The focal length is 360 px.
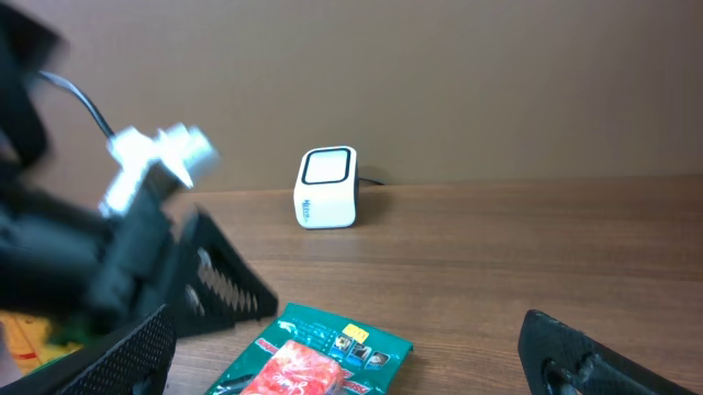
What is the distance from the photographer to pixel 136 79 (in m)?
0.659

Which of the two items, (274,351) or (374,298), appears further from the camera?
(374,298)

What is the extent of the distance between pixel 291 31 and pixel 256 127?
0.180 m

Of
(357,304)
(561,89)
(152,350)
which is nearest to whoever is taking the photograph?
(152,350)

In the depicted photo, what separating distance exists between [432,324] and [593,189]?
1.205ft

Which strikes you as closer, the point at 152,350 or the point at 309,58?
the point at 152,350

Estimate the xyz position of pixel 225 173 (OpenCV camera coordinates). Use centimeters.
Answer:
(-24.5, -4.5, 71.1)

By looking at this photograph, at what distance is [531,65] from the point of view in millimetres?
510

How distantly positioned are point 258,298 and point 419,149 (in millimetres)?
454

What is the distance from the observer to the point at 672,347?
278 mm

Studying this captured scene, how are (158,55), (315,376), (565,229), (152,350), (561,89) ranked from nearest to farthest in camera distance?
1. (152,350)
2. (315,376)
3. (565,229)
4. (561,89)
5. (158,55)

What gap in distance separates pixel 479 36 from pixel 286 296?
442mm

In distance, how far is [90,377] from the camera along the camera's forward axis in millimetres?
65

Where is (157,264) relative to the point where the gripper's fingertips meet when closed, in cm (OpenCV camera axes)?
(-9.1, -0.2, 7.5)

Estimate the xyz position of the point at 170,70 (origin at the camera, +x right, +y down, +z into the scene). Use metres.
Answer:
(-0.319, -0.226, 0.636)

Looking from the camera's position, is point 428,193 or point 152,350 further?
point 428,193

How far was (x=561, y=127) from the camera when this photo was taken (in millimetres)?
538

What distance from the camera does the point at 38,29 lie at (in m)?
0.150

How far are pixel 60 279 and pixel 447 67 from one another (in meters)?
0.524

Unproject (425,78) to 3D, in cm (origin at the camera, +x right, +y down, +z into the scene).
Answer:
(12.0, -18.2, 55.0)

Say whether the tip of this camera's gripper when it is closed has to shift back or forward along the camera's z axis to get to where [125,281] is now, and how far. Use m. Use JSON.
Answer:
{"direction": "forward", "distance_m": 0.061}

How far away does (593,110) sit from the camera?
518 mm

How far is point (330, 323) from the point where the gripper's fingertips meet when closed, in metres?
0.249

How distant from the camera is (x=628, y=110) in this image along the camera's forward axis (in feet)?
1.668

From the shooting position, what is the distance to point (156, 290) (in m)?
0.163

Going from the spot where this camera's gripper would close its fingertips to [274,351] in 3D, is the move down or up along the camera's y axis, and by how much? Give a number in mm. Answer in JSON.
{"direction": "down", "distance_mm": 100}

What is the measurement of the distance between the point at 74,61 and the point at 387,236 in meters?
0.679
